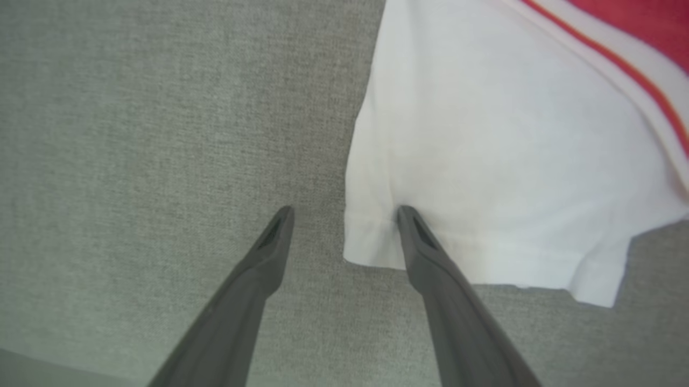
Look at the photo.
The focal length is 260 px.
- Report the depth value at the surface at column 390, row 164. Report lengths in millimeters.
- 100 mm
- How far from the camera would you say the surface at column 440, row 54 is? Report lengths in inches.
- 3.7 in
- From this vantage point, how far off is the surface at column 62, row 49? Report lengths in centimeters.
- 9.7 cm
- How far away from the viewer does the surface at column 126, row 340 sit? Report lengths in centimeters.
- 11.5 cm
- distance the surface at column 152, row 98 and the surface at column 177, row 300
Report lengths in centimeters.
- 8.5 cm
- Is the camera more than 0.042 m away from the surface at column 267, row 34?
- yes
